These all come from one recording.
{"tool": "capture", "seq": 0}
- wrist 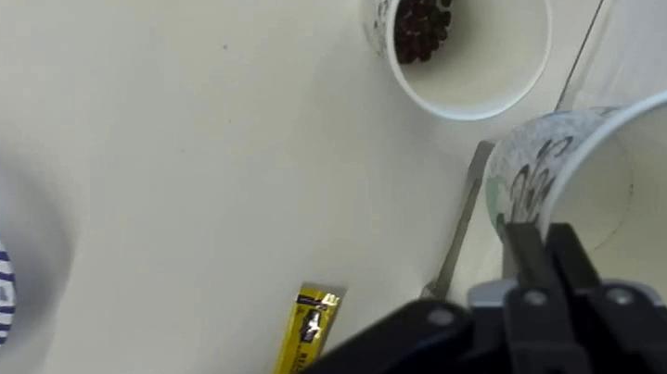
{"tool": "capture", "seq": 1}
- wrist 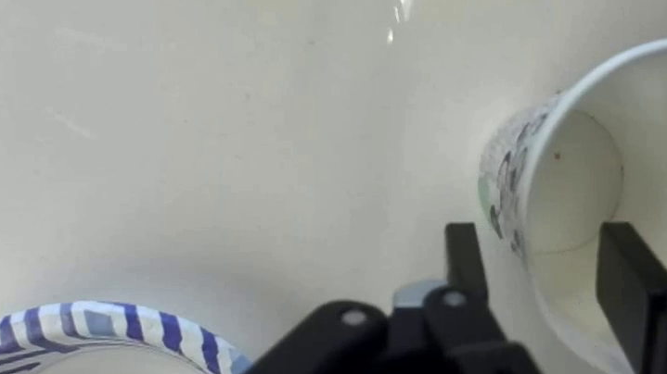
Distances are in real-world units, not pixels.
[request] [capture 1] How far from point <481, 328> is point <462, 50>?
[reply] Around 17.6 centimetres.
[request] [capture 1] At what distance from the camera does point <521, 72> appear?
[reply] Around 27.1 centimetres.
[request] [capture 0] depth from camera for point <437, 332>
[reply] Around 11.3 centimetres.
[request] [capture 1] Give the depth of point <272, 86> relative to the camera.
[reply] Around 27.0 centimetres.
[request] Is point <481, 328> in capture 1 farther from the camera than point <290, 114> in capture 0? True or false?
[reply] False.
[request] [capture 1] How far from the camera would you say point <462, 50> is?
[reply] Around 26.9 centimetres.
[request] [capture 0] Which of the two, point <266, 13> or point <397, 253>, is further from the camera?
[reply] Point <397, 253>.
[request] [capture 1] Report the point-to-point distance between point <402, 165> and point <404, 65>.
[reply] Around 4.0 centimetres.
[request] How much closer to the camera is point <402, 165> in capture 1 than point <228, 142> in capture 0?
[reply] 16.5 centimetres.
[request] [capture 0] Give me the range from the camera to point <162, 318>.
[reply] Around 46.9 centimetres.
